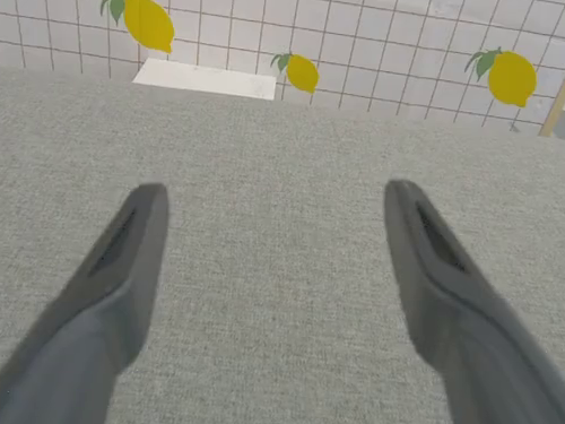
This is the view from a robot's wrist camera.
Along the depth axis, point x=336, y=102 lies beyond point x=344, y=135 by 55.7cm.
From the camera's viewpoint, the closer of point x=85, y=11 and point x=229, y=378 is point x=229, y=378.
The distance of point x=237, y=31 from point x=85, y=11 is about 25.1cm.
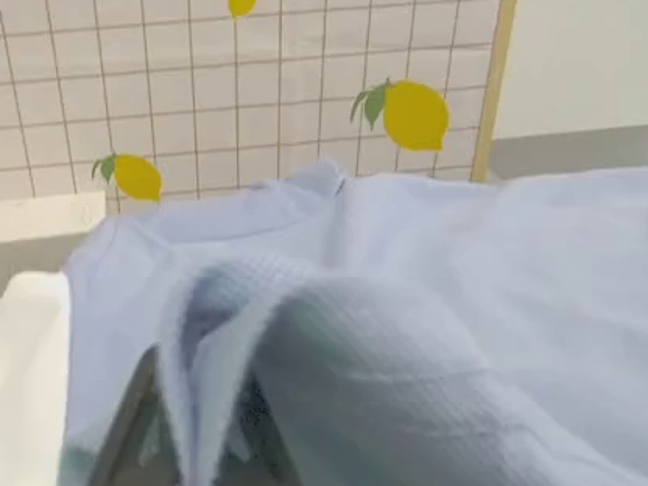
Along the depth axis, point x=346, y=139 lies beyond point x=285, y=197 by 56.3cm.
From the camera's viewpoint, the closer of point x=578, y=158 and point x=622, y=390 is point x=622, y=390.
The distance of point x=435, y=108 from point x=578, y=158 is about 40.3cm.
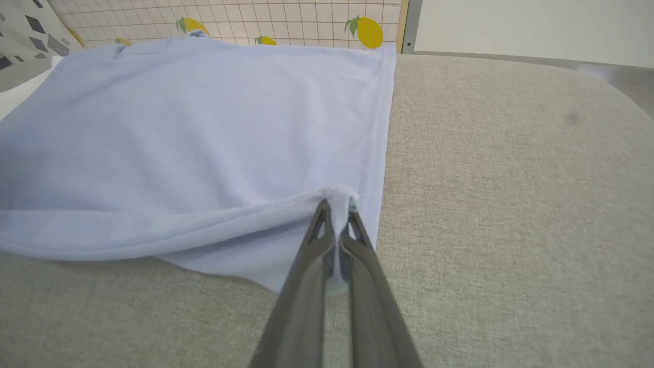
Along the depth axis, point x=167, y=17 lies beyond the garment seen at x=204, y=132 by 61.8cm.
From the camera's viewpoint, the closer of point x=593, y=265 and point x=550, y=185 is point x=593, y=265.
The distance of point x=95, y=290 from the garment seen at x=204, y=132 is about 14.4cm.
